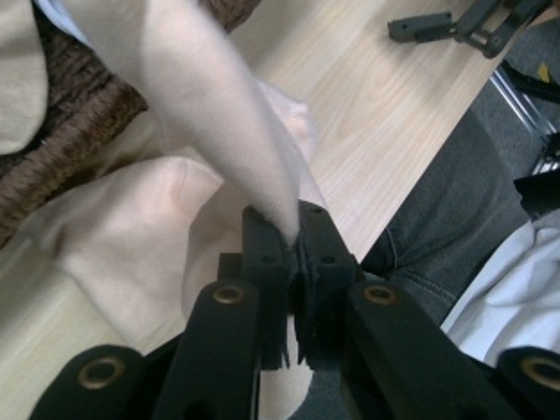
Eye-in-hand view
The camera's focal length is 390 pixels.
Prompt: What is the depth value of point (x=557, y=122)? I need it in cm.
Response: 150.9 centimetres

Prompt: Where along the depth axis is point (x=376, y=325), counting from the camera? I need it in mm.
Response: 65 millimetres

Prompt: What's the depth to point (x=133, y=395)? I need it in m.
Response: 0.052 metres

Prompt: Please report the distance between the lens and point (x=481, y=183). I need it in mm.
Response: 444 millimetres

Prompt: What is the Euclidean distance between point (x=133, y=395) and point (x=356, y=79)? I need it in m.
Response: 0.266 metres

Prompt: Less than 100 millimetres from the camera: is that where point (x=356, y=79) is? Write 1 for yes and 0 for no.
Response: 0

